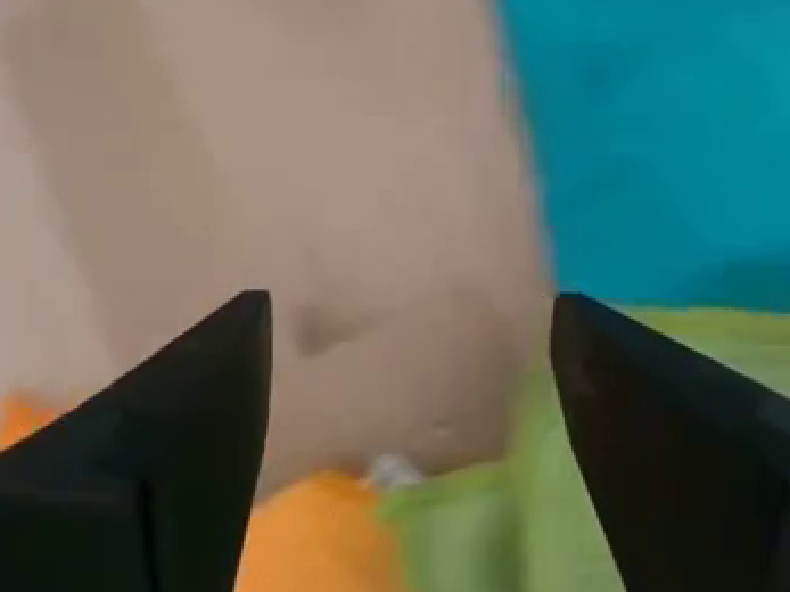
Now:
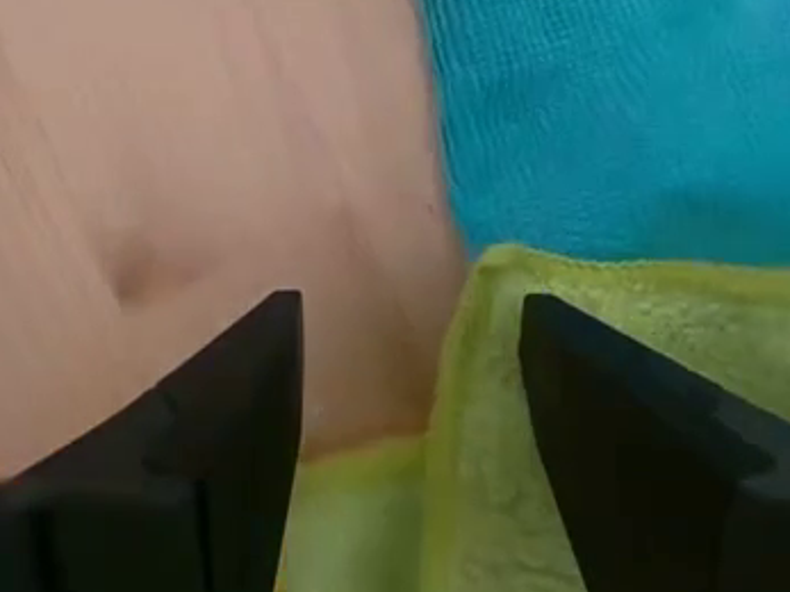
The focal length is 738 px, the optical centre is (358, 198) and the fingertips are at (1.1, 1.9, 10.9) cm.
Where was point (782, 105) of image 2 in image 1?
out of view
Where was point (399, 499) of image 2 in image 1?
[511, 502]
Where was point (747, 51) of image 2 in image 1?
out of view
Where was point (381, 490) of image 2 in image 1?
[494, 498]
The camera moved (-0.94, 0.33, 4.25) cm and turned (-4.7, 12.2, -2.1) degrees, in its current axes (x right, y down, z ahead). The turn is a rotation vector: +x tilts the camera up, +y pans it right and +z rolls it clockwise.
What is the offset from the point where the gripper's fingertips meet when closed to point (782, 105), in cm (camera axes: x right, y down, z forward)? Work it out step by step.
In image 1: out of view, so can't triangulate
Estimated depth ≈ 13.3 cm
Right of the camera = (x - centre x) * depth / focal length = (782 - 358) * 13.3 / 738 = 7.6 cm
Down from the camera = (y - centre y) * depth / focal length = (105 - 198) * 13.3 / 738 = -1.7 cm
From the fingertips = (right, down, depth) - fingertips = (7.6, -1.7, 13.3) - (1.1, 1.9, 10.9) = (6.5, -3.6, 2.4) cm
Between the fingers? no
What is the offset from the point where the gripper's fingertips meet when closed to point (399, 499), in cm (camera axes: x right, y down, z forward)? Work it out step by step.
In image 1: (511, 502)
Lens distortion: small
With the camera's turn undone = (511, 502) rotated by (4.7, -12.2, 2.1) degrees = (340, 431)
Parallax in y = 431 - 499 = -68 px
Pixels from centre = 431 - 198 = 233 px
Depth = (focal length * move down - pixels from centre * move ahead) / parallax = (738 * 0.33 - 233 * 4.25) / (-68) = (243.54 - 990.25) / (-68) = -746.71 / (-68) = 11.0 cm
Right of the camera = (x - centre x) * depth / focal length = (399 - 358) * 11.0 / 738 = 0.6 cm
Down from the camera = (y - centre y) * depth / focal length = (499 - 198) * 11.0 / 738 = 4.5 cm
From the fingertips = (right, down, depth) - fingertips = (0.6, 4.5, 11.0) - (1.1, 1.9, 10.9) = (-0.5, 2.6, 0.1) cm
Between the fingers? no
